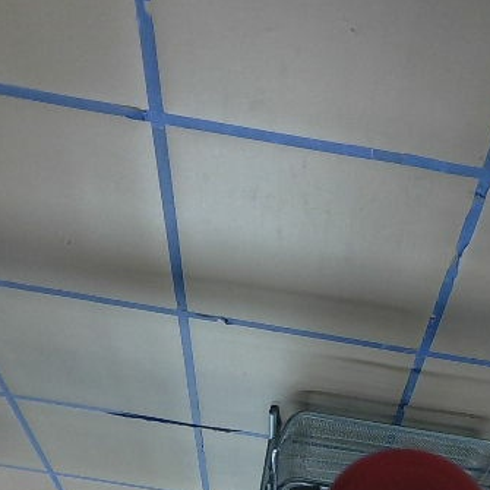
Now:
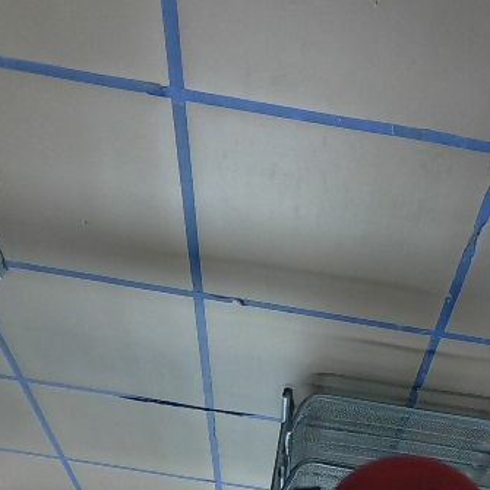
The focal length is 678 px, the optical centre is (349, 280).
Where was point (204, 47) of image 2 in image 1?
[182, 72]
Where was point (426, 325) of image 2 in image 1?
[411, 344]
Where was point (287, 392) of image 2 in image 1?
[274, 409]
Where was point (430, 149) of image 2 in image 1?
[410, 173]
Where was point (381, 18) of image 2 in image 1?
[357, 45]
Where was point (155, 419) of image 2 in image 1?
[143, 434]
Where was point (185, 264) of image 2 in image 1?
[168, 283]
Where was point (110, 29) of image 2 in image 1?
[88, 55]
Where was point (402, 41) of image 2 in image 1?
[379, 68]
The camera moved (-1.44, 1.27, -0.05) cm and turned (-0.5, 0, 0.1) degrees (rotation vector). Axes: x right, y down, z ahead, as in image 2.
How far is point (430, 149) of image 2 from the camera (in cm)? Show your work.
Match in image 1: (410, 173)
Lens distortion: small
Corrected for the turn = (410, 173) rotated by (0.5, 0, -0.1) degrees = (410, 167)
Disparity in x = 410 - 430 = -20 px
Pixels from centre = 410 - 349 = 61 px
Depth = (focal length * move right - pixels from centre * move ahead) / disparity = (678 * (-1.44) - 61 * (-0.05)) / (-20) = (-976.32 - (-3.05)) / (-20) = -973.27 / (-20) = 48.7 cm
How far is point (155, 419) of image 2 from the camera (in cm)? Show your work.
Match in image 1: (143, 434)
Lens distortion: small
Corrected for the turn = (143, 434) rotated by (0.5, 0, -0.1) degrees = (144, 428)
Disparity in x = 144 - 155 = -11 px
Pixels from centre = 144 - 349 = -205 px
Depth = (focal length * move right - pixels from centre * move ahead) / disparity = (678 * (-1.44) - (-205) * (-0.05)) / (-11) = (-976.32 - 10.25) / (-11) = -986.57 / (-11) = 89.7 cm
